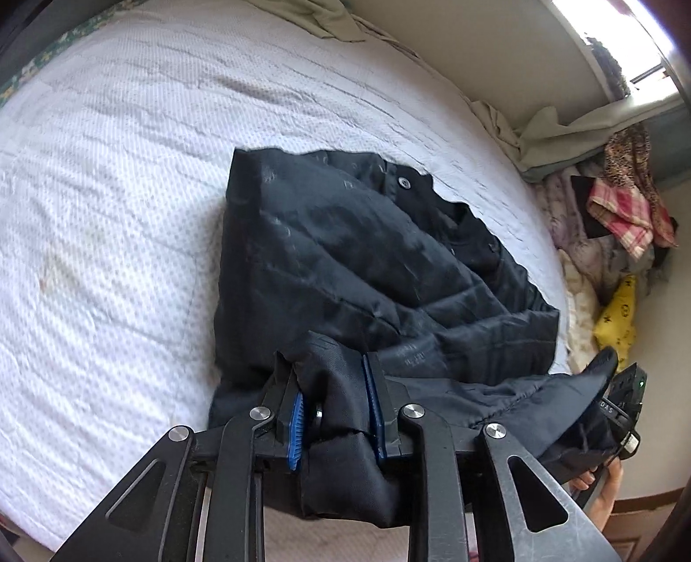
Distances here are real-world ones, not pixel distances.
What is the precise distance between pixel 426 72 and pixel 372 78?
1.067ft

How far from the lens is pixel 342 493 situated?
63mm

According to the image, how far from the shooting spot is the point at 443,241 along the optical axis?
1.062 ft

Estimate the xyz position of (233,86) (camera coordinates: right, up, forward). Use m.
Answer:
(-0.142, 0.258, 0.265)

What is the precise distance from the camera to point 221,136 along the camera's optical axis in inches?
9.34

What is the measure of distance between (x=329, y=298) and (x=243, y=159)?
122 mm

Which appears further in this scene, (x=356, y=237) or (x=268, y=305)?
(x=356, y=237)

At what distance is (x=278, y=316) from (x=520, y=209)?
0.663 metres

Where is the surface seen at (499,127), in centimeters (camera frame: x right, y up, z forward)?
(50.4, 50.1, 67.1)

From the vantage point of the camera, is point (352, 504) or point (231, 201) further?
point (231, 201)

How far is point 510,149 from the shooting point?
0.689 meters

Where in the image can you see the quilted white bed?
[100, 214]

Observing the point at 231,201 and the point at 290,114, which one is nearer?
the point at 231,201

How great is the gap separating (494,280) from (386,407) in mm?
348

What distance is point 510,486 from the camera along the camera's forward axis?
4.2cm

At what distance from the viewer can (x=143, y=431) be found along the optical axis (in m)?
0.128

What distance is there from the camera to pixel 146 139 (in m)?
0.190

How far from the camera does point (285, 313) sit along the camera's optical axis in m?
0.154
